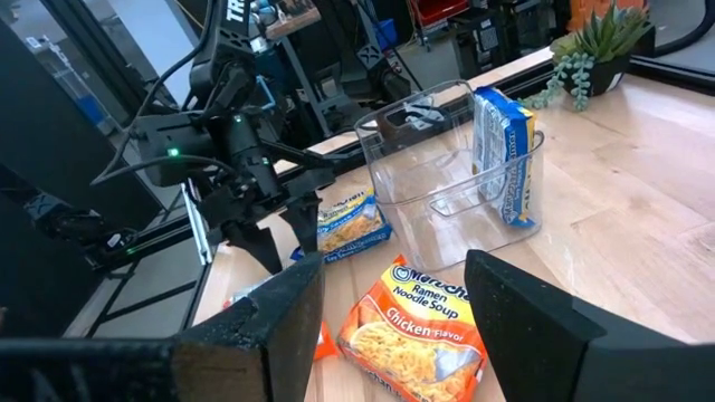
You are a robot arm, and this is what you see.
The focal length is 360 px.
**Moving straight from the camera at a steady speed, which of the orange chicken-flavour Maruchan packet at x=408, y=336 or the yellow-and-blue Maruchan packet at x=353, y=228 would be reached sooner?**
the orange chicken-flavour Maruchan packet

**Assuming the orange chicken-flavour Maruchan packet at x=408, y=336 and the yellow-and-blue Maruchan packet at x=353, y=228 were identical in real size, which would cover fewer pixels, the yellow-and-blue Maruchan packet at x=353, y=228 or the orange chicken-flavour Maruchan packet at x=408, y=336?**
the yellow-and-blue Maruchan packet

